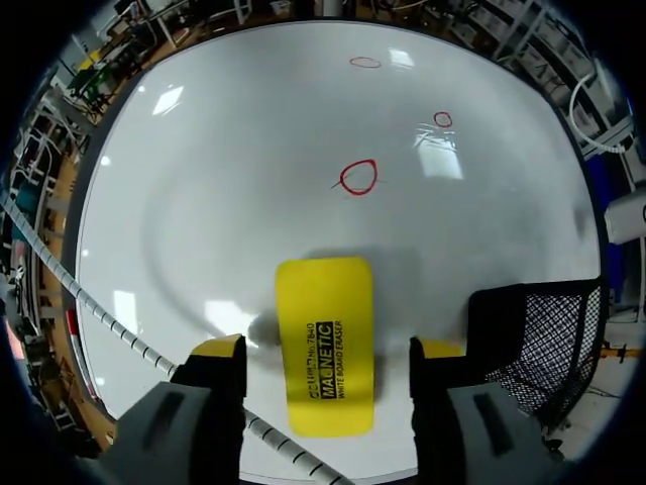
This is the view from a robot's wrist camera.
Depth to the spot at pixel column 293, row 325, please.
Roughly 10.1 centimeters from the viewpoint.
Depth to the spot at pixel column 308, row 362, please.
Roughly 9.7 centimeters from the viewpoint.
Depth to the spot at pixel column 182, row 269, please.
Roughly 13.0 centimeters from the viewpoint.
